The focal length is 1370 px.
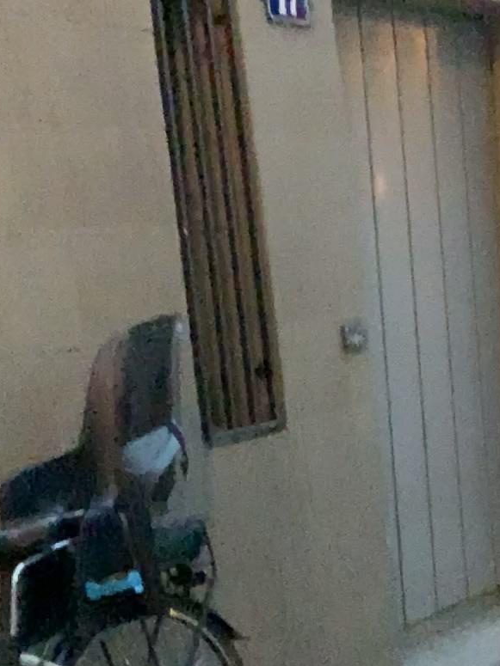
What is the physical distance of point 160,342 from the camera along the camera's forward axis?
139 inches

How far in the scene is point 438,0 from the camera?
16.1 feet

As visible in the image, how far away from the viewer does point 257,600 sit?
3931 millimetres

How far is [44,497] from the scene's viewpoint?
3125mm

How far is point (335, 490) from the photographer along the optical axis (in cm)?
412

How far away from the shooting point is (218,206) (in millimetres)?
3998

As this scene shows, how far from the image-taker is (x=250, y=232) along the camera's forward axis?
13.4 feet

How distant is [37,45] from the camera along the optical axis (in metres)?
3.48

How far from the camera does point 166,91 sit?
3.86m
